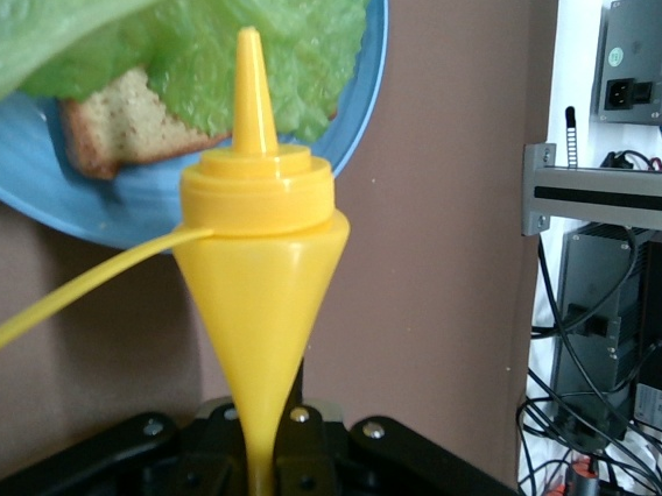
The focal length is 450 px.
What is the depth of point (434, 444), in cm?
10.5
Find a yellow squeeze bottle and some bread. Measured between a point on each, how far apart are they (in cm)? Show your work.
Yellow squeeze bottle: pixel (258, 275), depth ≈ 9.6 cm
Bread: pixel (124, 126), depth ≈ 15.7 cm
Gap in the image plane ≈ 7.0 cm
Depth gap = 15.7 − 9.6 = 6.1 cm
Distance = √(gap in the image plane² + depth gap²) = √(7.0² + 6.1²) = 9.3 cm
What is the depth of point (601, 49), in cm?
46.9
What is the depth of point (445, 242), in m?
0.331
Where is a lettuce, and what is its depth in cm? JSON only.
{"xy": [46, 15], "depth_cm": 10.2}
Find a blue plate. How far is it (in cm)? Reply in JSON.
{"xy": [7, 147], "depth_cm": 14.4}
